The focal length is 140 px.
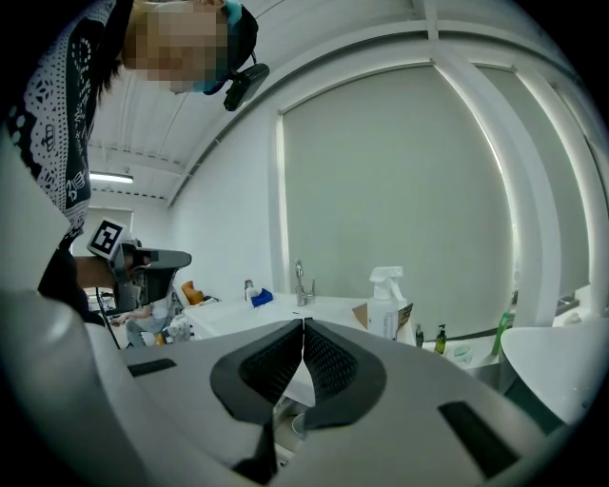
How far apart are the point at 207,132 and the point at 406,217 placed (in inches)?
103.25

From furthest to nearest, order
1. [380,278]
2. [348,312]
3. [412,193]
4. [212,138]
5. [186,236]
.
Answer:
[186,236] → [212,138] → [412,193] → [348,312] → [380,278]

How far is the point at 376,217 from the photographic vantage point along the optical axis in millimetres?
784

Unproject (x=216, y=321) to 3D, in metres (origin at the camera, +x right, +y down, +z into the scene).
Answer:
(-0.434, 0.362, 0.595)

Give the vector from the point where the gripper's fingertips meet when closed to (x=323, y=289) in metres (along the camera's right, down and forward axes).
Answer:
(0.134, 0.228, 0.847)

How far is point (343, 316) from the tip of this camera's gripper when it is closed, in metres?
0.579

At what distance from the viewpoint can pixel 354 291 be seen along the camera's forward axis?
846mm

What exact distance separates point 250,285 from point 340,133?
1292 mm

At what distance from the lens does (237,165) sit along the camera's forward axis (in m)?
1.255

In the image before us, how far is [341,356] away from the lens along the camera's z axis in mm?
65

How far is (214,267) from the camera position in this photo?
1442mm

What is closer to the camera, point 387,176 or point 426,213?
point 426,213

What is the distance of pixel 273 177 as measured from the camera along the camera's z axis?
1.063 meters

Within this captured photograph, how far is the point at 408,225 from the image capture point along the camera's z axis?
69.3cm

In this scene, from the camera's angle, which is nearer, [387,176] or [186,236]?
[387,176]

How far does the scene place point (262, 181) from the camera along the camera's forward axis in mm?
1037

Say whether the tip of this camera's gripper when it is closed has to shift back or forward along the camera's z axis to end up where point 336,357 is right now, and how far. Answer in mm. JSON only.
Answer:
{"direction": "back", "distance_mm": 38}

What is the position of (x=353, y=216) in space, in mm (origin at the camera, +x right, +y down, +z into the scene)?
(306, -201, 854)

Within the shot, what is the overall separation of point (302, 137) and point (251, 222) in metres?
0.854

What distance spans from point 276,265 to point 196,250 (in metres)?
1.556

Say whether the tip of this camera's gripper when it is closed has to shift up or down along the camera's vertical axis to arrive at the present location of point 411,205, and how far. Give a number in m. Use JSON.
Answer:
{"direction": "up", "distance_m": 0.295}

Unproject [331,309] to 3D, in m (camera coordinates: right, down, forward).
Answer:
(0.133, 0.300, 0.665)

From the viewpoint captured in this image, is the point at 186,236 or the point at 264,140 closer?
the point at 264,140

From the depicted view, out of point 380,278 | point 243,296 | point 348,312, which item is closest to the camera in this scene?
point 380,278

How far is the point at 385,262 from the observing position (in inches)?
29.82

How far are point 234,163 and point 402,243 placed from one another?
1661mm

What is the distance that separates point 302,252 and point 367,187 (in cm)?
62.4
